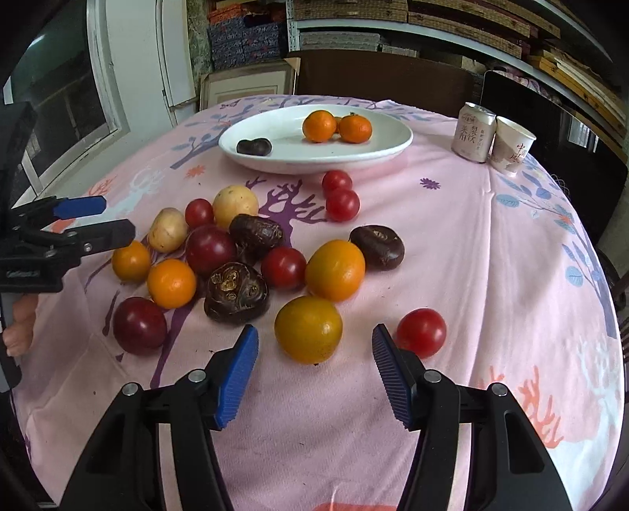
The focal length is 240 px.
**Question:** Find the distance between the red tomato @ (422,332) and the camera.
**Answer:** The depth is 11.9 centimeters.

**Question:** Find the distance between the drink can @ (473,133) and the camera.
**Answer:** The depth is 26.4 centimeters.

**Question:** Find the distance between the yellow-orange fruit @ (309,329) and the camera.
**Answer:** The depth is 11.7 centimeters.

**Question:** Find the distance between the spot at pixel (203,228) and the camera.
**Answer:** The depth is 15.9 centimeters.

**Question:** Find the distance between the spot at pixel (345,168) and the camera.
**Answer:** The depth is 21.7 centimeters.

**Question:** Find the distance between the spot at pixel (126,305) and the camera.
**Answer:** The depth is 12.1 centimeters.

